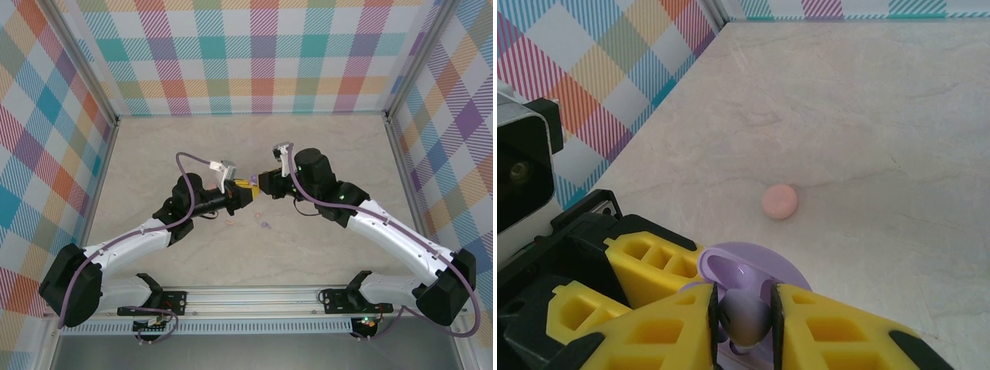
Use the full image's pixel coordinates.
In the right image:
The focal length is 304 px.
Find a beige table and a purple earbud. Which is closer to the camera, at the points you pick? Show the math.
Beige table: at (866, 115), depth ≈ 43.2 cm
Purple earbud: at (745, 317), depth ≈ 8.6 cm
Comparison: 8.6 < 43.2
Closer to the camera: purple earbud
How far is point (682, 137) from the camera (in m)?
0.59
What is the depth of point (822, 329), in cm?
6.9
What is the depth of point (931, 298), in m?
0.29
